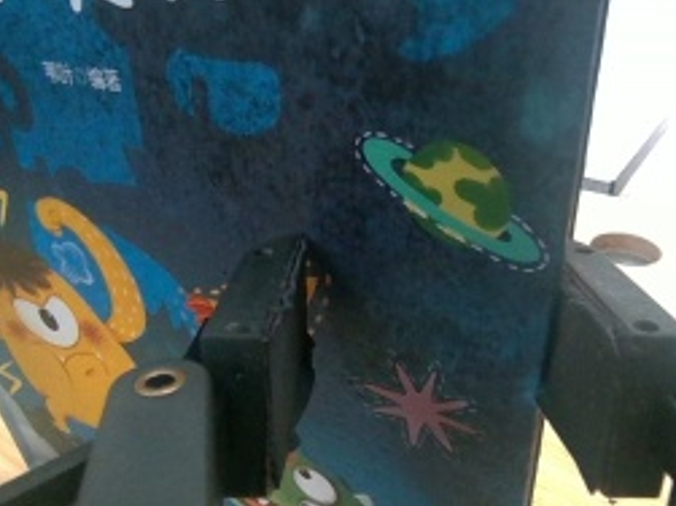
From where the picture was taken, the book at <270, 98> is about 3.5 inches away.
From where the picture was taken, the surface at <130, 329> is about 6.5 inches away.
From where the picture was taken, the surface at <593, 501> is about 9.8 inches away.
From where the picture was taken, the surface at <402, 294> is about 3.6 inches away.
From where the picture was taken, the surface at <87, 267> is about 6.4 inches away.
From where the picture was taken, the surface at <95, 79> is about 4.4 inches away.
The image puts the surface at <297, 388> at a depth of 3.5 inches.
The z-distance from the camera to the surface at <257, 273> is 3.4 inches.
